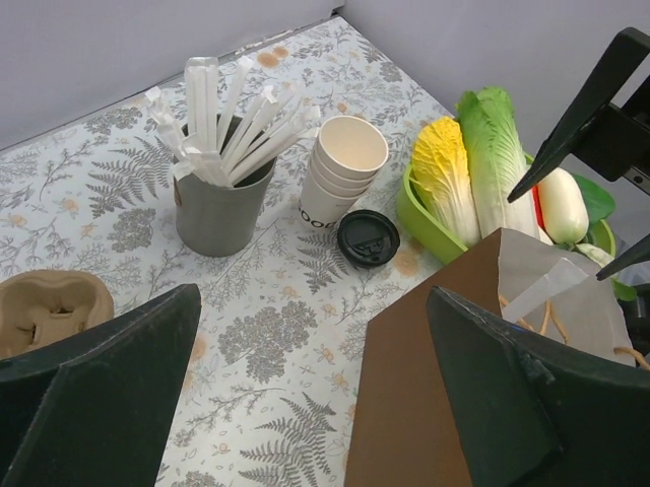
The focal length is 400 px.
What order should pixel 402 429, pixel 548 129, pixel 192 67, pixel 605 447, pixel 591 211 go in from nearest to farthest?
pixel 605 447, pixel 402 429, pixel 192 67, pixel 591 211, pixel 548 129

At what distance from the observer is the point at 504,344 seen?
90 millimetres

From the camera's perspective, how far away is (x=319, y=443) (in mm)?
462

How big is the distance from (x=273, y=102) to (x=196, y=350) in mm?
294

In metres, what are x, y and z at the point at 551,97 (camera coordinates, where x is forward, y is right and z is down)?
(0.727, 0.434, -0.276)

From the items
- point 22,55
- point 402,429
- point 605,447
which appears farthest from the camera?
point 22,55

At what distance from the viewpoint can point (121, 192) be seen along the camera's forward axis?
534mm

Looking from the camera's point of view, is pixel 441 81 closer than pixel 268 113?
No

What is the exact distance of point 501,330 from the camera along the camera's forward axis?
99 millimetres

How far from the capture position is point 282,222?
23.08 inches

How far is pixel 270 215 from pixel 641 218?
706mm

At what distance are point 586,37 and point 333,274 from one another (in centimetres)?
57.3

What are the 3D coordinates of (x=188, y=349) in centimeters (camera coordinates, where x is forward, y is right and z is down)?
(13.9, -4.5, 3.6)

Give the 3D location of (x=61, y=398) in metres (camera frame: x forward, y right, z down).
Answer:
(0.070, -0.045, 0.027)

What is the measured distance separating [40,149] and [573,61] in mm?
846

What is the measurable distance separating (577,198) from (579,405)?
0.632 metres

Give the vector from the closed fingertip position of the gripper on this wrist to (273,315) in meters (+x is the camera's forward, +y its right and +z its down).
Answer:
(0.369, -0.055, 0.070)

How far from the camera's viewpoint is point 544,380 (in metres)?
0.074

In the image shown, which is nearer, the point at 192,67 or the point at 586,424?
the point at 586,424

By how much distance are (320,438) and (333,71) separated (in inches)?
25.60

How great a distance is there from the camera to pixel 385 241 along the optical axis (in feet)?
1.963

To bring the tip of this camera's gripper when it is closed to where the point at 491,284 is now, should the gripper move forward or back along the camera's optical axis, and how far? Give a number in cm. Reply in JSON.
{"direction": "forward", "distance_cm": 16.2}

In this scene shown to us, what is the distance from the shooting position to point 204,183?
396mm

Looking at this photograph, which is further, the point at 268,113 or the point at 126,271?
the point at 126,271

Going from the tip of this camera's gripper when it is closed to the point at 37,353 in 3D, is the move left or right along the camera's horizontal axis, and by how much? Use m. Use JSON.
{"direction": "left", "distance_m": 0.058}

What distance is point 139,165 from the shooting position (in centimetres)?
56.0

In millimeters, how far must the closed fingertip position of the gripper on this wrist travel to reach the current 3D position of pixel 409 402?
268
